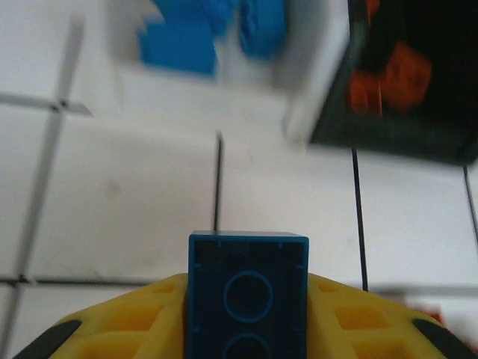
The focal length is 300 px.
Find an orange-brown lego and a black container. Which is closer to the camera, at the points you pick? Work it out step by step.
Orange-brown lego: pixel (405, 78), depth ≈ 21.6 cm
Black container: pixel (438, 131), depth ≈ 18.2 cm
Comparison: 18.2 < 21.6
Closer: black container
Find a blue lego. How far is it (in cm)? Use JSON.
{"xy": [248, 280], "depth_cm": 8.2}
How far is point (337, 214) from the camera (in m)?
0.200
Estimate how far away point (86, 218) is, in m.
0.165
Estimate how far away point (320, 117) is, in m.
0.165
